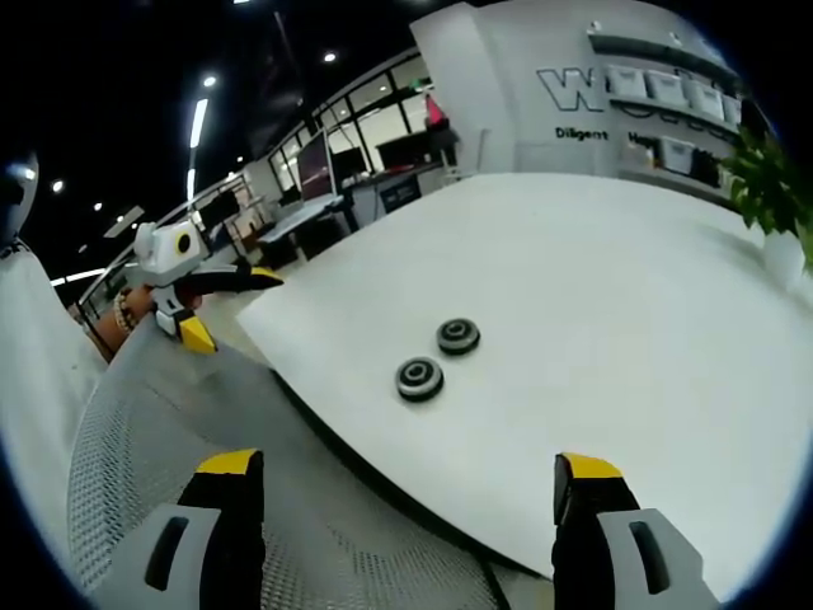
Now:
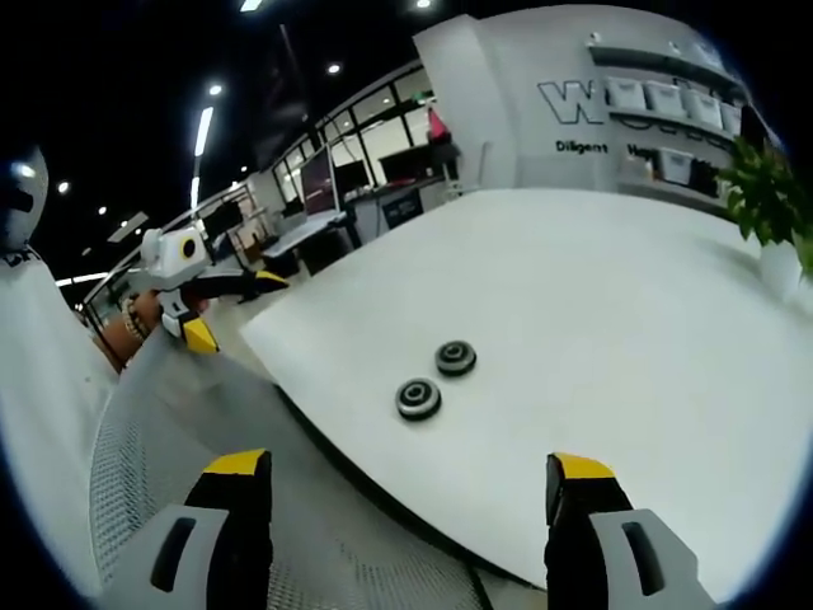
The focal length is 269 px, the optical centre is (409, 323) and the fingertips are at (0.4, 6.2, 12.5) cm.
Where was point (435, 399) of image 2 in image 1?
[438, 378]
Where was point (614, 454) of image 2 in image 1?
[615, 441]
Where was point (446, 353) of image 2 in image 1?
[448, 331]
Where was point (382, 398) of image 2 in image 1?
[382, 379]
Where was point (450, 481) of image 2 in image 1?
[453, 465]
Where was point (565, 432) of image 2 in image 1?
[568, 417]
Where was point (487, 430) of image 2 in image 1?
[491, 411]
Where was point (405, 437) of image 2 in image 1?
[406, 419]
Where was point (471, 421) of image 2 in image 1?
[474, 402]
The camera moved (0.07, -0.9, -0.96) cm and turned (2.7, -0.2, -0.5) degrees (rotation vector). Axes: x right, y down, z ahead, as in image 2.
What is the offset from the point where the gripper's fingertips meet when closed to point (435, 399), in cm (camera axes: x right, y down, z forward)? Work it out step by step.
Match in image 1: (438, 378)
Lens distortion: small
With the camera's turn undone = (438, 378) rotated by (-2.7, 0.2, 0.5) degrees = (439, 392)
Disparity in y = 392 - 399 = -7 px, too small to triangulate
Depth by eye ≈ 23.9 cm
Right of the camera ≈ 2.4 cm
Down from the camera ≈ 7.0 cm
Offset = (right, down, depth) - fingertips = (2.4, 7.0, 23.9) - (0.4, 6.2, 12.5) = (2.0, 0.8, 11.4) cm
If I closed now, would that point be between the fingertips? no
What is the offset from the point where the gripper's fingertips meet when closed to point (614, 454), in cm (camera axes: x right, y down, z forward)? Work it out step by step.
Match in image 1: (615, 441)
Lens distortion: too large to triangulate
Depth by eye ≈ 14.8 cm
Right of the camera ≈ 16.2 cm
Down from the camera ≈ 10.4 cm
Offset = (right, down, depth) - fingertips = (16.2, 10.4, 14.8) - (0.4, 6.2, 12.5) = (15.8, 4.2, 2.3) cm
If I closed now, would that point be between the fingertips? no
